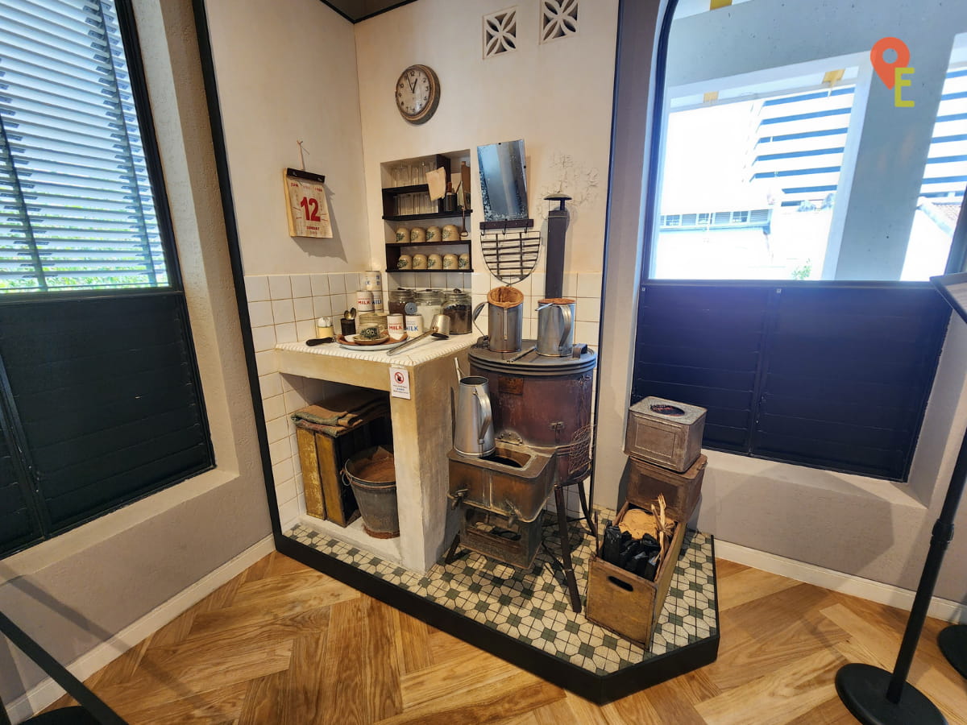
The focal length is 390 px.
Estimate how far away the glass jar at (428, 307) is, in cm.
226.0
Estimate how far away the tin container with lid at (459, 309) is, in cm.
213.3
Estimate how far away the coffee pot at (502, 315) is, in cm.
163.0
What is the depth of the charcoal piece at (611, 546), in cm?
146.3
